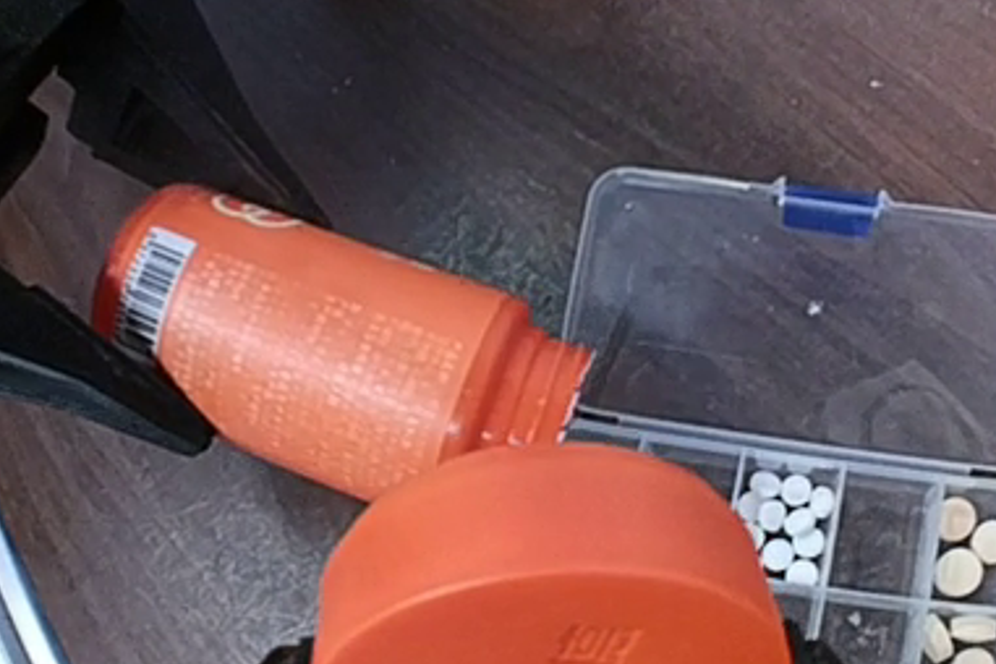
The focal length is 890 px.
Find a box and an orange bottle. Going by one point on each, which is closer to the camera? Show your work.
Box: pixel (850, 341), depth ≈ 23.2 cm
Orange bottle: pixel (351, 364), depth ≈ 16.6 cm
Compare the depths: 16.6 < 23.2
Closer: orange bottle
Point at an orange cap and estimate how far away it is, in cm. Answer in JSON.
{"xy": [550, 641], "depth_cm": 7.4}
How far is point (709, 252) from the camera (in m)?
0.255
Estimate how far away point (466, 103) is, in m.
0.302
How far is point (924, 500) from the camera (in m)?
0.202
